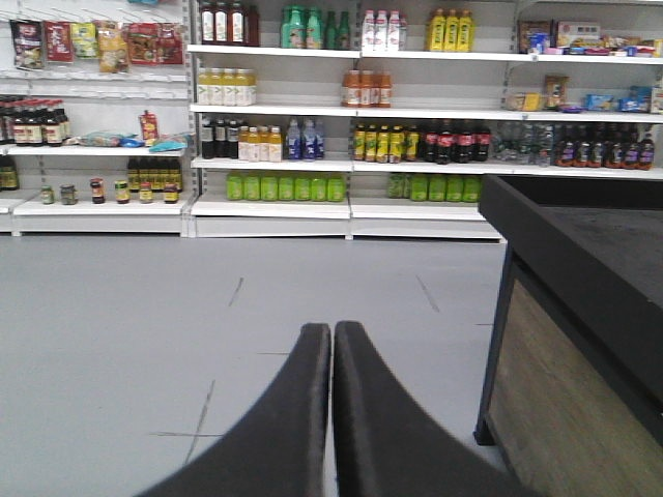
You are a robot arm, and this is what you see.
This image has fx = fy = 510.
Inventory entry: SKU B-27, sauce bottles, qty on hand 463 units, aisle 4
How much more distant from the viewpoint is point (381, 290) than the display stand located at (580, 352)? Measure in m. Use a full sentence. Compared with the display stand located at (580, 352), point (381, 290) is farther from the lens by 1.37 m.
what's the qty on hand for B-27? 463 units
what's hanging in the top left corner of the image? snack-style packets
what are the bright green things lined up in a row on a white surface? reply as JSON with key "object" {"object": "containers"}
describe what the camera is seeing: A store-like room with white wall shelves stocked with bottles, jars and packets, a pale tiled floor, a dark-topped counter on one side and a dark gripper part in the foreground.
